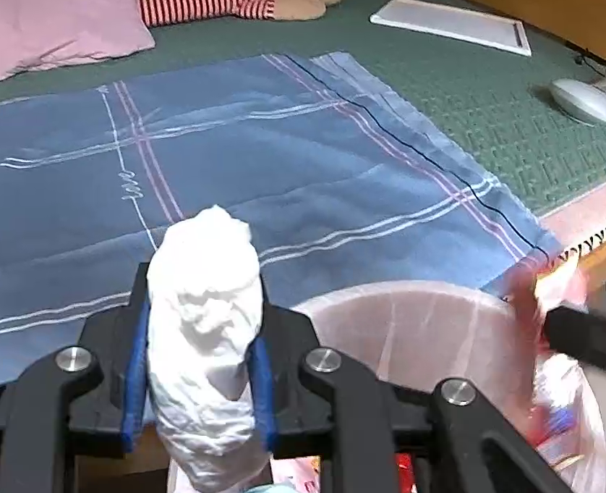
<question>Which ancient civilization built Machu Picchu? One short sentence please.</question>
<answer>The Inca built Machu Picchu.</answer>
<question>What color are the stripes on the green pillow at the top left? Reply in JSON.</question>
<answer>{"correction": "the pillow at the top left is pink, not green, and no stripes are visible on it"}</answer>
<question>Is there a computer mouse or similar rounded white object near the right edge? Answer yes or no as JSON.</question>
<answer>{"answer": "yes"}</answer>
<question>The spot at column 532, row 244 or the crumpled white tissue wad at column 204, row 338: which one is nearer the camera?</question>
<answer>The crumpled white tissue wad at column 204, row 338</answer>
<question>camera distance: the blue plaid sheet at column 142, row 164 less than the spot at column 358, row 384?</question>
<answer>No</answer>
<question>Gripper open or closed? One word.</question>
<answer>Closed</answer>
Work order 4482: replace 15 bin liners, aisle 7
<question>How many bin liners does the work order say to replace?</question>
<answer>The work order says to replace 15 bin liners.</answer>
